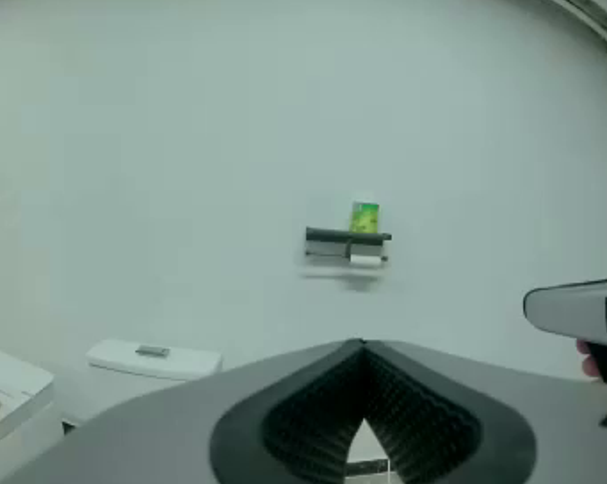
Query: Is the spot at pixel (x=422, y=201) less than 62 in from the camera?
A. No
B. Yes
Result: B.
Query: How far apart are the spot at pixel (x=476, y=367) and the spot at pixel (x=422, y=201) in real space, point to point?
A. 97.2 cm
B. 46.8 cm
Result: A.
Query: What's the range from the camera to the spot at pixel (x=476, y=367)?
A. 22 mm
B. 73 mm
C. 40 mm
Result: B.
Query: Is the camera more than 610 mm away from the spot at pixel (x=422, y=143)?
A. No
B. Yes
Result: B.
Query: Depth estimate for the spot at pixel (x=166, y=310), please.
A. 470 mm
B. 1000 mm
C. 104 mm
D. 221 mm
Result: B.
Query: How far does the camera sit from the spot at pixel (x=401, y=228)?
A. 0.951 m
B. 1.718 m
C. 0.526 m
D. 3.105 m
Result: A.
